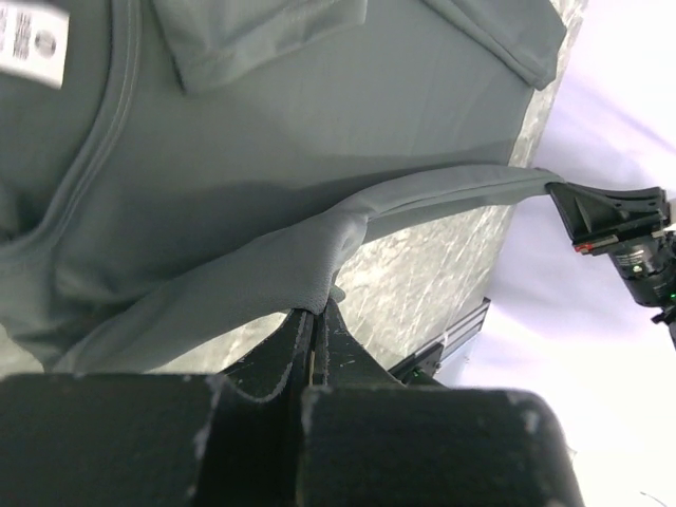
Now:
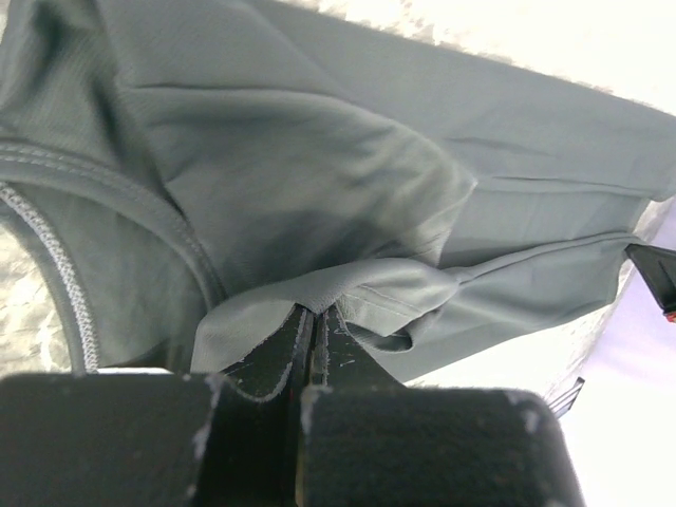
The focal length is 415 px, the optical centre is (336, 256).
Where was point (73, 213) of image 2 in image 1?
out of view
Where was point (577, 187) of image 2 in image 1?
[476, 32]
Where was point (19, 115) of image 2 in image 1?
out of view
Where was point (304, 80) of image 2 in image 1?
out of view
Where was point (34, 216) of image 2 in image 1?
out of view
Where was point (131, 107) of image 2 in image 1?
out of view
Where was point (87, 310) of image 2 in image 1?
out of view
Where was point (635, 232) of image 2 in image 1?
[523, 130]
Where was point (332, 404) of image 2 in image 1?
on the gripper
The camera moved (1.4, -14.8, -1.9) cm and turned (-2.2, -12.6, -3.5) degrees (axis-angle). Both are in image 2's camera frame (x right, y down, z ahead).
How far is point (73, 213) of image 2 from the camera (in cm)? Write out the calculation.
Match in image 1: out of view, so can't triangulate
Depth: about 14.4 cm
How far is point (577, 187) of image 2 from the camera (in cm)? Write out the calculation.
Match in image 1: (476, 32)
Lens distortion: small
Corrected for the turn = (476, 32) rotated by (2.2, 12.6, 3.5) degrees = (609, -3)
Parallax in y = -3 - 187 = -190 px
Pixels from centre = -3 - 256 = -259 px
Depth = (focal length * move down - pixels from centre * move ahead) / parallax = (415 * (-14.8) - (-259) * (-1.9)) / (-190) = (-6142 - 492.1) / (-190) = -6634.1 / (-190) = 34.9 cm
